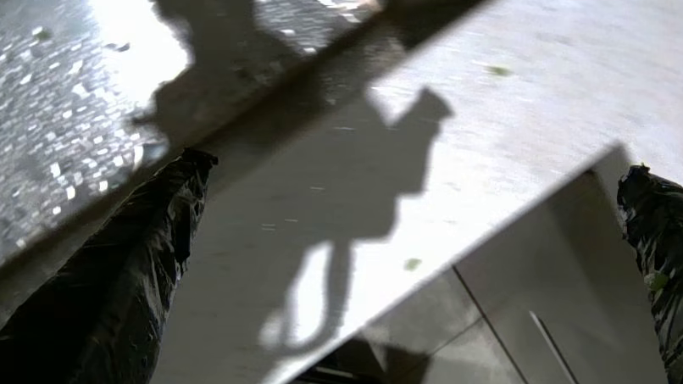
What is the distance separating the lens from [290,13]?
18.01 inches

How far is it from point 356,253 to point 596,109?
0.15 meters

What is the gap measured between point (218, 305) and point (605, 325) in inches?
16.66

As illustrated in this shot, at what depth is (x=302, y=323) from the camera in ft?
0.89

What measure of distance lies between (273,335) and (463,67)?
16.1 cm

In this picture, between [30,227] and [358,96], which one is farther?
[30,227]

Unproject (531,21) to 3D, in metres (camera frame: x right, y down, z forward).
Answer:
(0.095, -0.084, 0.279)

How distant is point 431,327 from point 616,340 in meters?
0.77

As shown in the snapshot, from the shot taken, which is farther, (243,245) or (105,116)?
(105,116)

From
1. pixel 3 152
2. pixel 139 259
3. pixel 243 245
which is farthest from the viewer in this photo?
pixel 3 152

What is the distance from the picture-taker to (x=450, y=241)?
0.935ft

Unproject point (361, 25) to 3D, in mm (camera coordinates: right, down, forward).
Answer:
(17, -136, 468)

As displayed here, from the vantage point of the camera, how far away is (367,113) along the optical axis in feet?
0.86

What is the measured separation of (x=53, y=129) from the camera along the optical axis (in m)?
0.44

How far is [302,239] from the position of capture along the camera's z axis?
0.27 m

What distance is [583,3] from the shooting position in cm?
28.4

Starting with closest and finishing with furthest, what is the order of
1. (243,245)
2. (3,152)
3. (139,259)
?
(139,259) < (243,245) < (3,152)

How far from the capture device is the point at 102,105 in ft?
1.45

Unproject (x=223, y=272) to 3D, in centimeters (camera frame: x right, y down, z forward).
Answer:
(-5.5, 3.8, 25.8)

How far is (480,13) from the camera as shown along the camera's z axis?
27.1cm

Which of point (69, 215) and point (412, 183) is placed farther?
point (69, 215)

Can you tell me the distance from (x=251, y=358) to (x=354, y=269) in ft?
0.22

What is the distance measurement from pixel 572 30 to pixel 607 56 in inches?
1.00
